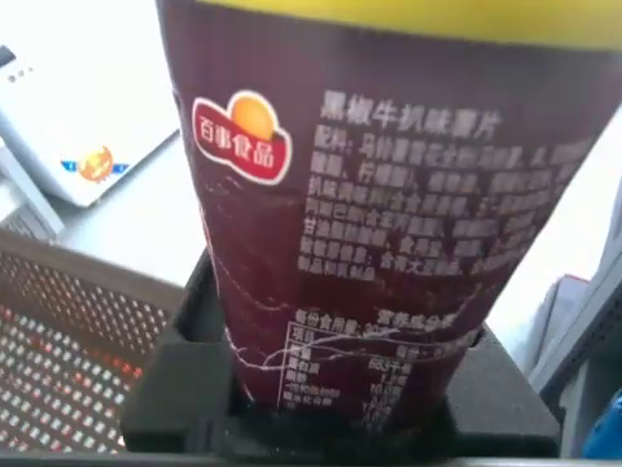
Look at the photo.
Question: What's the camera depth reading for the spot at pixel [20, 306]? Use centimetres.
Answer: About 32.7 cm

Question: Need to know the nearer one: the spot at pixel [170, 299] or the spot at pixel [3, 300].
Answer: The spot at pixel [170, 299]

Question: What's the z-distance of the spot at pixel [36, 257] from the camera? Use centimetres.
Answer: About 28.3 cm

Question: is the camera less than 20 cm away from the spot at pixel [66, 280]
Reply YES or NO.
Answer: NO

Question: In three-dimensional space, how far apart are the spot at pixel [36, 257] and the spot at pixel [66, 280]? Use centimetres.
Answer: About 3.1 cm

